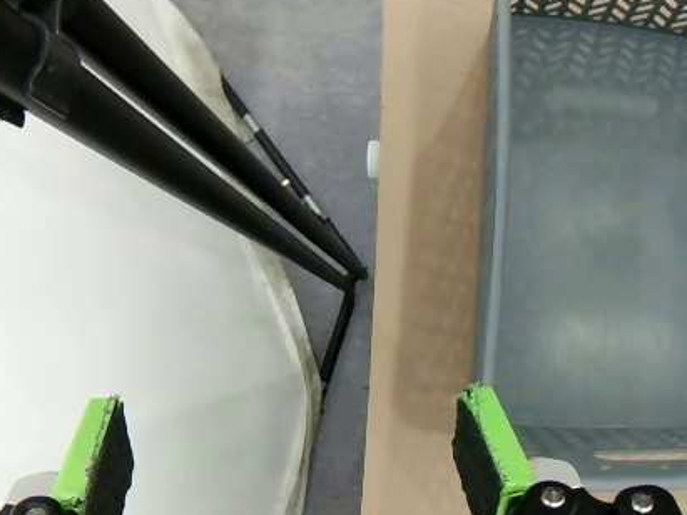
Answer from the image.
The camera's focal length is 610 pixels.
Q: Please determine how far apart the spot at pixel <288, 20> and the spot at pixel <264, 380> are. I need it in m. Use a full sentence.
A: The distance separating the spot at pixel <288, 20> and the spot at pixel <264, 380> is roughly 0.862m.
Q: How far from the camera would you say the spot at pixel <390, 350> is in m? Use a full sentence.
A: The spot at pixel <390, 350> sits 0.384m from the camera.
Q: Estimate how far the spot at pixel <42, 91> lies from the spot at pixel <488, 318> in the physical scene. I need it in m. Use a full sentence.
A: The actual distance between the spot at pixel <488, 318> and the spot at pixel <42, 91> is close to 0.201m.
Q: Quick one: depth of the spot at pixel <288, 20> in m? Use a full sentence.
A: The photo places the spot at pixel <288, 20> at a depth of 1.366m.
Q: Report the depth value at the spot at pixel <488, 318>. I need it in m. Use a full sentence.
A: From where the picture was taken, the spot at pixel <488, 318> is about 0.262m away.
Q: Given 0.9m, is the spot at pixel <320, 505> nearer the camera than that?
A: No.
